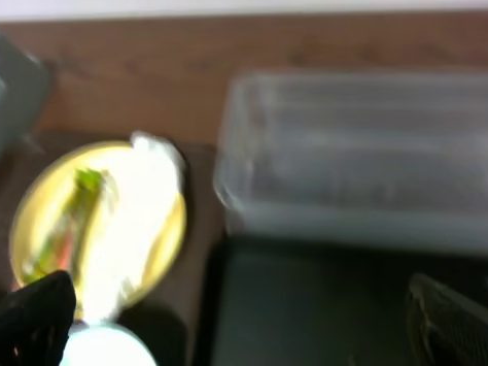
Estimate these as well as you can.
I need to move sideways to line up with the plate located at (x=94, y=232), and the move is 15.0 cm left.
Counting only the direction the gripper points, the plate is ahead of the jaw tips by 22.4 cm.
